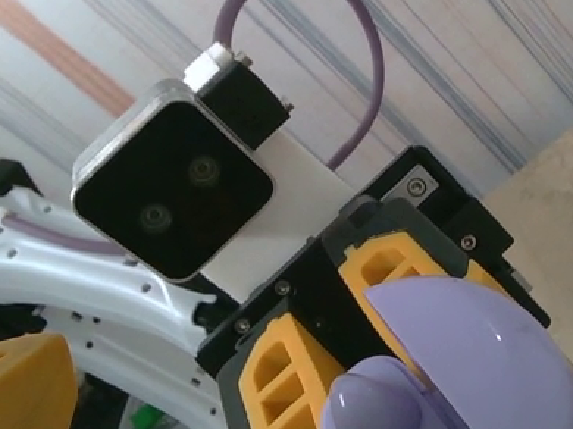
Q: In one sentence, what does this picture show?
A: It shows a close-up of robotic hardware with yellow-orange fingers by a smooth lavender object, next to a square black-faced device, against a striped background.
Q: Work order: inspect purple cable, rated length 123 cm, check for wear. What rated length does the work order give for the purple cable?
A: 123 cm
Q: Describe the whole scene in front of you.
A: A black gripper-like mechanism with yellow-orange ribbed fingers is in view, with a smooth lavender object at its fingers. A square device with a glossy black face is mounted beside it, with a purple cable looping above. Behind are a striped surface, a white structure with holes on the left and a beige area on the right.
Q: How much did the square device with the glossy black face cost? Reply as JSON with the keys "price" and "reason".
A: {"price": null, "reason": "The price can't be told from a photo."}
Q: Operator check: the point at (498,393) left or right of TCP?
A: Right.
